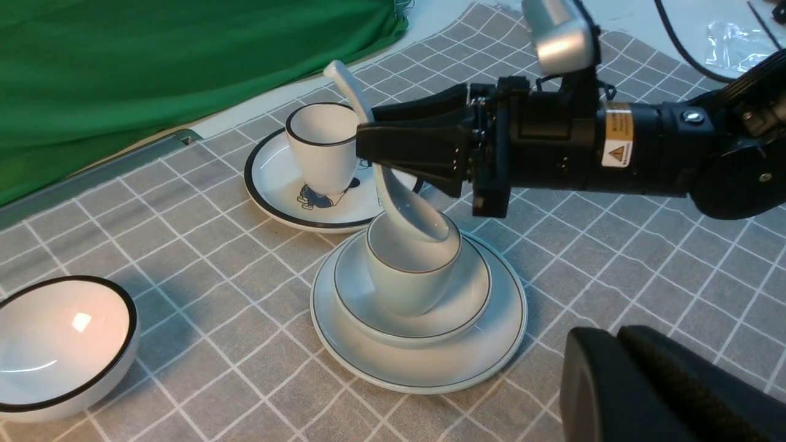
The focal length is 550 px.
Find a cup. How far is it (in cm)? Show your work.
Position in the image: (323, 123)
Edges: (322, 102), (322, 194)
Span in the image = 194 - 102 = 92 px
Physical span: about 9.3 cm
Depth = focal length * physical span / span in the image = 550 * 9.3 / 92 = 55.6 cm
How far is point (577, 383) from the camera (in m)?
0.107
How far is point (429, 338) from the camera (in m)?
0.411
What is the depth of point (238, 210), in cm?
56.6
